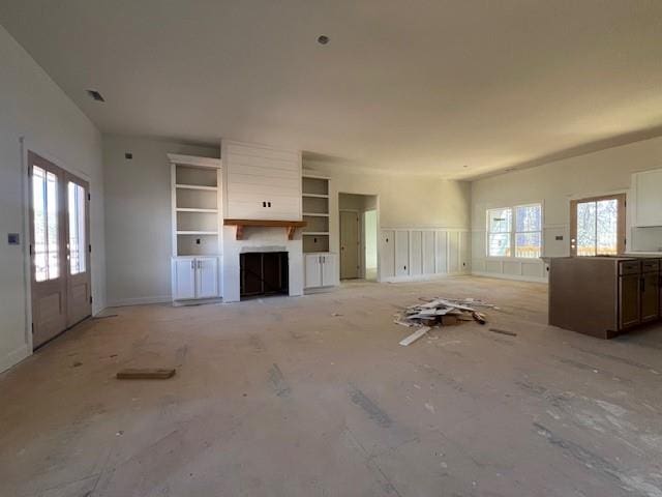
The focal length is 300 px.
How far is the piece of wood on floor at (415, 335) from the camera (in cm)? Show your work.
Opposite edges: (401, 345), (429, 326)
Physical size ~ 39.7 cm
Apparent size = sqrt((429 - 401)**2 + (345 - 326)**2) = 34 px
Depth = focal length * physical size / apparent size = 300 * 39.7 / 34 = 350.3 cm
